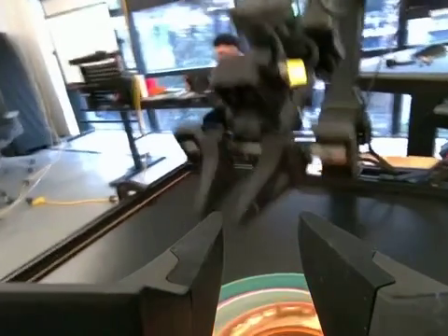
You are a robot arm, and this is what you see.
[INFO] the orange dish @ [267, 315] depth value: 28 centimeters
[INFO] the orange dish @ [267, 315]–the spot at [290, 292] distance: 3 centimeters
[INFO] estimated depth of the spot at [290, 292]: 30 centimeters
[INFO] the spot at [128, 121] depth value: 298 centimeters
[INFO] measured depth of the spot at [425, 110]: 77 centimeters
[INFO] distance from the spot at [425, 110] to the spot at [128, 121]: 266 centimeters
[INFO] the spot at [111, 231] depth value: 55 centimeters
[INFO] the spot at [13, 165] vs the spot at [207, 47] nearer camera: The spot at [207, 47]
